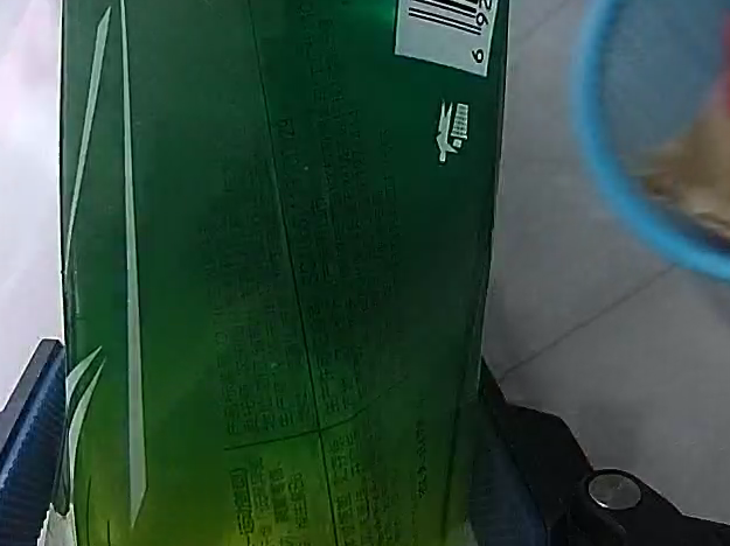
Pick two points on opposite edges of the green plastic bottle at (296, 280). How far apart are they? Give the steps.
Actual size ≈ 5.6 cm
Edges: (61, 271), (485, 288)
Apparent size = √((485 − 61)² + (288 − 271)²) = 424 px
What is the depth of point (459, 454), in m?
0.09
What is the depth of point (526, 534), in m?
0.07
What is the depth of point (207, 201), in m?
0.08
